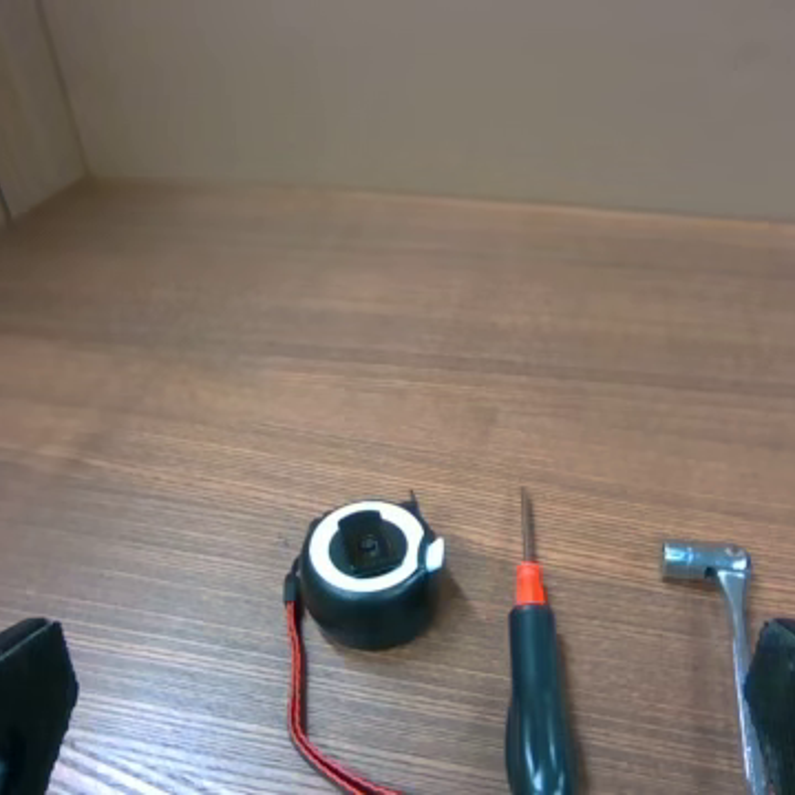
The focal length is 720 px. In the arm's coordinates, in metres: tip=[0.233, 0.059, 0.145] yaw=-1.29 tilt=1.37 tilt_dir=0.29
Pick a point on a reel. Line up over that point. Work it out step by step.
Reel: pixel (369, 573)
Where the gripper would land: below the image
Gap right in the image ~ -0.022 m
Gap up in the image ~ 0.115 m
Image right, in the arm's axes = (cos(yaw), sin(yaw)) = (cos(-1.29), sin(-1.29)) = (0.277, -0.961)
Image up, in the arm's axes = (-sin(yaw), cos(yaw)) = (0.961, 0.277)
Move = gap right * image right + gap up * image up = -0.022 * (0.277, -0.961) + 0.115 * (0.961, 0.277) = (0.104, 0.053) m
Goal = tip + move = (0.233, 0.059) + (0.104, 0.053) = (0.337, 0.112) m
Length of the move = sqrt(0.104**2 + 0.053**2) = 0.117 m
Lined up to begin with (within 0.02 m)? 0.117 >= 0.02, so no
